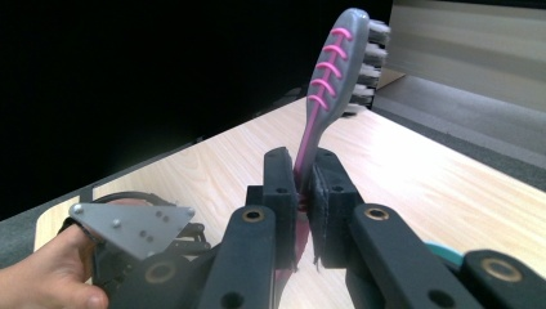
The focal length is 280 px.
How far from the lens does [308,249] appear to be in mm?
337

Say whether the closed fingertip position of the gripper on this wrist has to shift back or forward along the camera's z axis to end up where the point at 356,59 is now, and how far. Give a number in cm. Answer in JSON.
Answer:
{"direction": "back", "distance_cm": 4.0}

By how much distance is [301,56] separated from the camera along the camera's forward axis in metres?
1.193

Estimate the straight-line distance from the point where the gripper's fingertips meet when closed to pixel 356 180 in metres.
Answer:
0.329

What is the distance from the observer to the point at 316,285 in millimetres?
304

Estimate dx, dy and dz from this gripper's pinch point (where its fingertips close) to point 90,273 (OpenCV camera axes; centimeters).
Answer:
(-17.9, 10.5, 14.7)

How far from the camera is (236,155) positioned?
0.505m

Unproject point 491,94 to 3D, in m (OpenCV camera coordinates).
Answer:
(1.002, -0.273, 1.272)

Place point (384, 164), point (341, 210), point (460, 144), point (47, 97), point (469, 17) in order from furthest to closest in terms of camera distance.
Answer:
point (460, 144) > point (469, 17) > point (47, 97) > point (384, 164) > point (341, 210)

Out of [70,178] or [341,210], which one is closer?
[341,210]

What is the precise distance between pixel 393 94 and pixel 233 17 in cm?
133.9

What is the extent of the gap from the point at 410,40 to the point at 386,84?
1.936 ft

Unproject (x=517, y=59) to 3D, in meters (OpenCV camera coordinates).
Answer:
(1.004, -0.387, 1.142)

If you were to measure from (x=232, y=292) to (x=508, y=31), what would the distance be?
1533 millimetres

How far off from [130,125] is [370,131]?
0.799m

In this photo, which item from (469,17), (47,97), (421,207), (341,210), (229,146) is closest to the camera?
(341,210)

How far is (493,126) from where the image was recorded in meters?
1.499

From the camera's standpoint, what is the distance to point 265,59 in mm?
1119

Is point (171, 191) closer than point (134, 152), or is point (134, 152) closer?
point (171, 191)

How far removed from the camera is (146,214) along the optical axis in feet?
0.739

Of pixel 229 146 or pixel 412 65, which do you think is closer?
pixel 229 146

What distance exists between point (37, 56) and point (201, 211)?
27.06 inches

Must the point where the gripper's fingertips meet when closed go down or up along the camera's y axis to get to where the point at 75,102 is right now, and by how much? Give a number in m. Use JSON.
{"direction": "up", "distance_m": 0.160}

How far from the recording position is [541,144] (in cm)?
134.3

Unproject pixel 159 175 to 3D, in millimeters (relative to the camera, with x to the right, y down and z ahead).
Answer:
(-199, 38, 489)

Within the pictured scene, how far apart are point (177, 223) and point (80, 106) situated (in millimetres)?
803

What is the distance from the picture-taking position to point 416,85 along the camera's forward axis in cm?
195.7
